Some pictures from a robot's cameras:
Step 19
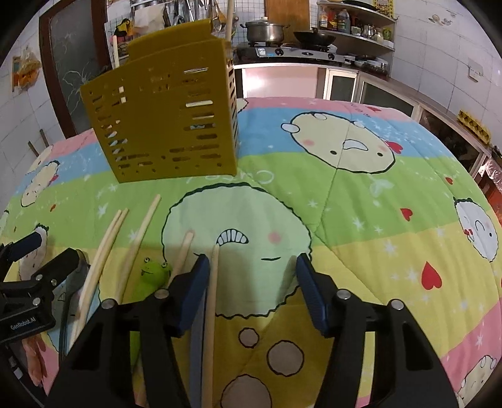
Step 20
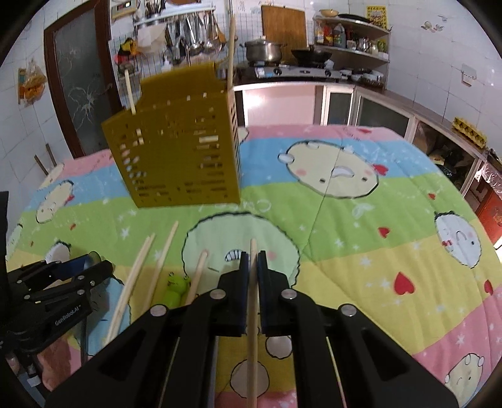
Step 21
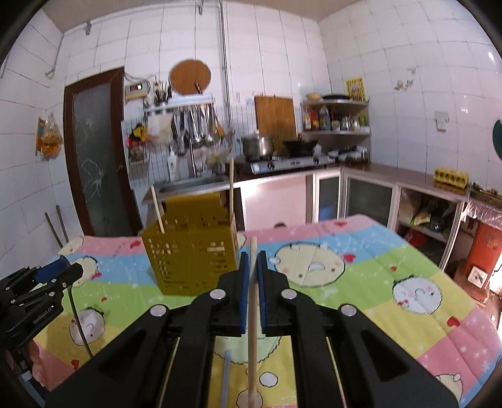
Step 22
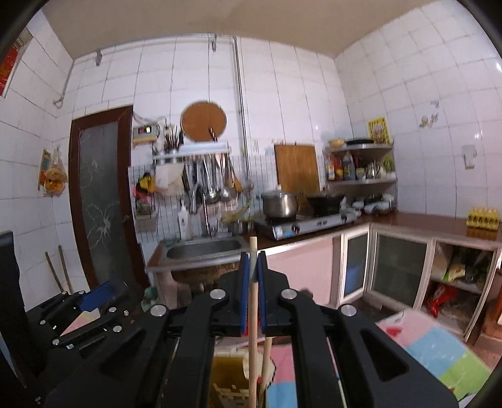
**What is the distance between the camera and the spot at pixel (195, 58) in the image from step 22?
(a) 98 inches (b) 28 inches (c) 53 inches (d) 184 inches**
c

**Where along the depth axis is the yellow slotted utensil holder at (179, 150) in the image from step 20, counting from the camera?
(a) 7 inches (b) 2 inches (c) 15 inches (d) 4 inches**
a

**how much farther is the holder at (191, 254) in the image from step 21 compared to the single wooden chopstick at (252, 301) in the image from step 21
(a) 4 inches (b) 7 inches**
b

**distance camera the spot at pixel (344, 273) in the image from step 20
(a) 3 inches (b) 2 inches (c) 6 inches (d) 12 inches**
c

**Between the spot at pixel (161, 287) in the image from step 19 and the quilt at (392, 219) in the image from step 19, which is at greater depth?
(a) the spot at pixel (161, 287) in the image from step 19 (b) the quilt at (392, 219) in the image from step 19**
b

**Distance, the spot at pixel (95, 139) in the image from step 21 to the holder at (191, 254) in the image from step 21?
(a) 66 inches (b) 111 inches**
a

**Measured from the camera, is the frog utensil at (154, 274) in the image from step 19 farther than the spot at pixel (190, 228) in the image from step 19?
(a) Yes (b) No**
b

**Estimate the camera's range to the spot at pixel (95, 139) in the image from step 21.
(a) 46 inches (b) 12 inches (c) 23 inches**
a

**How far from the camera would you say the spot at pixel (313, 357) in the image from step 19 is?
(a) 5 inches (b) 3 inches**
b

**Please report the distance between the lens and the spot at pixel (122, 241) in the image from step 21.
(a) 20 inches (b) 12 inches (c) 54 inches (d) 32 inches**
a

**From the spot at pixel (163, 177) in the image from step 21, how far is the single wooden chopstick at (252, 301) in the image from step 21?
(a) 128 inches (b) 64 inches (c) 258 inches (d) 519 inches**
b

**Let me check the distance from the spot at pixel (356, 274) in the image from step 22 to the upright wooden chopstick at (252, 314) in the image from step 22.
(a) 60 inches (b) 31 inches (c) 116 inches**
a

